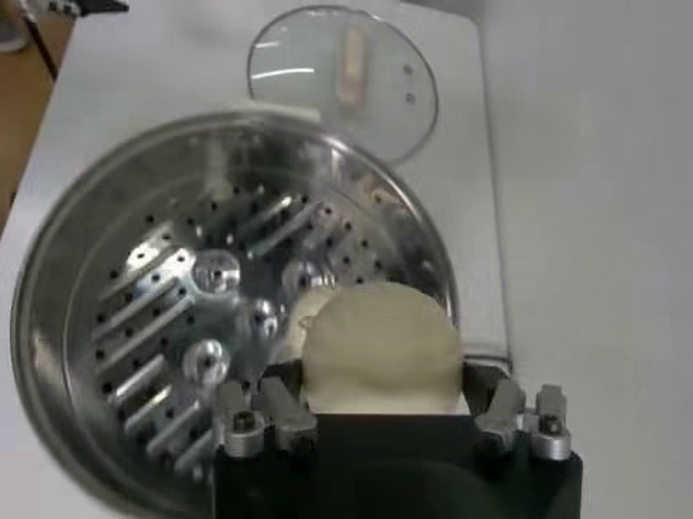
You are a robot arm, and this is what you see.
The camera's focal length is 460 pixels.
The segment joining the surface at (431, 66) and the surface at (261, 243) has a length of 482 millimeters.
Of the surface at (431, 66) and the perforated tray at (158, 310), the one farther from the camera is the surface at (431, 66).
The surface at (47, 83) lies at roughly 1358 millimeters from the camera.
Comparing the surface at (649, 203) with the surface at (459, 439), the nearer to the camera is the surface at (459, 439).
